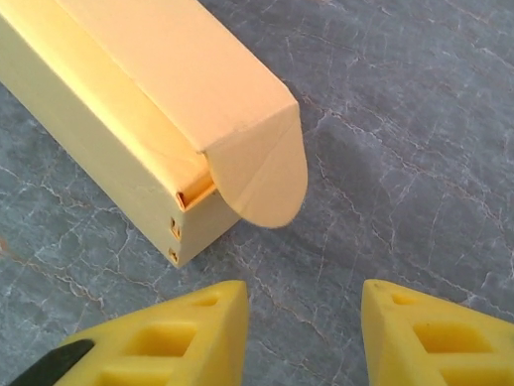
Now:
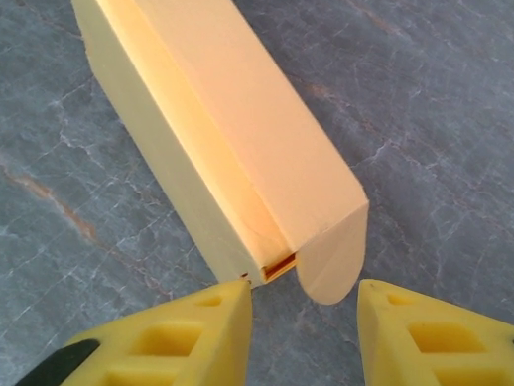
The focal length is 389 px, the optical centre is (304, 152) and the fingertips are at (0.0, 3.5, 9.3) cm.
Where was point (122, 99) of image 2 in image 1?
[23, 88]
